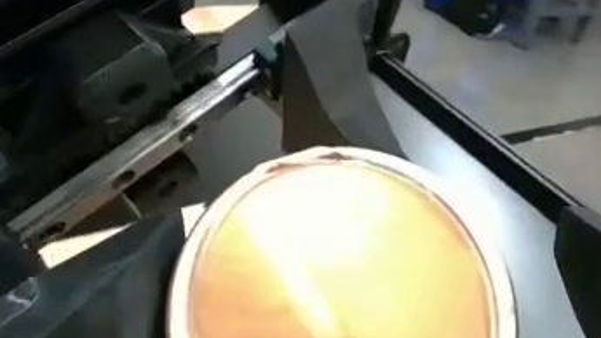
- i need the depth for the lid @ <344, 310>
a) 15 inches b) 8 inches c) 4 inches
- c)
